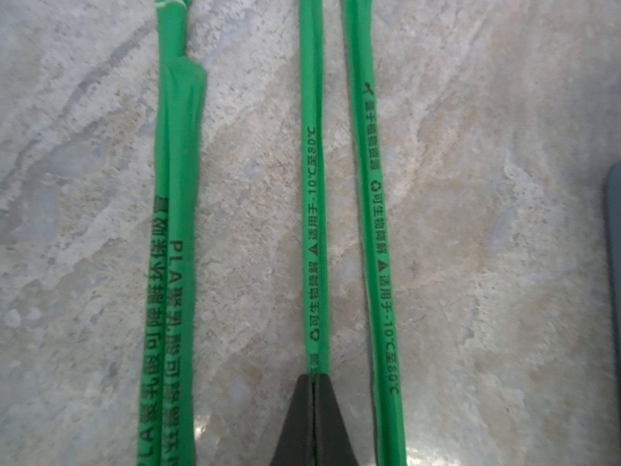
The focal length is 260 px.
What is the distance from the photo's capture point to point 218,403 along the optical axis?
9.6 centimetres

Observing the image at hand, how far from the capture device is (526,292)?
104 millimetres

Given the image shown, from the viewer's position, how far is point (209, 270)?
3.96 inches

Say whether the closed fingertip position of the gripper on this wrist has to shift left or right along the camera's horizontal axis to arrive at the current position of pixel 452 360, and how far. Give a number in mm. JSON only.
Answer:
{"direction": "right", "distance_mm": 54}

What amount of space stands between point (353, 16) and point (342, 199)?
0.07 meters

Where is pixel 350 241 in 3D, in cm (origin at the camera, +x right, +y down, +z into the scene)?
(1.6, 0.3, 10.3)

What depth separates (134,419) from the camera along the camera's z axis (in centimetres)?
9.4

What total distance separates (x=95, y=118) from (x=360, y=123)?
4.12 inches

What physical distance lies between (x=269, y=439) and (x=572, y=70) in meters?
0.19

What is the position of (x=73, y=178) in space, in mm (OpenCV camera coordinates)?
(-91, -20, 102)

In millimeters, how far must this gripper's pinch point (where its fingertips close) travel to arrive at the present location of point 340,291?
32

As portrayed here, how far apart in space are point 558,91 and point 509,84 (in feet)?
0.07

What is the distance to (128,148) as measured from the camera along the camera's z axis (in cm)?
10.4

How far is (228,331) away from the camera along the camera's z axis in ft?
0.32

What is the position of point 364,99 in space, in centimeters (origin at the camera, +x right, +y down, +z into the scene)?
(2.1, -5.0, 10.4)

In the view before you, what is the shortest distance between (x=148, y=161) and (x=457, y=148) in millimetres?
126

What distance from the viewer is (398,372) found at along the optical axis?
0.09 meters

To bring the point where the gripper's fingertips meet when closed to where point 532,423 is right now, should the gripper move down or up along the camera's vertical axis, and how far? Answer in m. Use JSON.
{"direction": "down", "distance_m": 0.018}

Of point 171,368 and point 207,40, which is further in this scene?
point 207,40

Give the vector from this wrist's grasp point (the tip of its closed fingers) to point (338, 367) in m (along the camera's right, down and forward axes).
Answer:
(0.009, -0.004, 0.004)

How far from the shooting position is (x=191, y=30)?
0.361 feet

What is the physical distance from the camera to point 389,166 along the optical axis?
0.11m

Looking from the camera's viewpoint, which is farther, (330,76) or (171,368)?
(330,76)

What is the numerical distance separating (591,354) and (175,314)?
0.529 ft
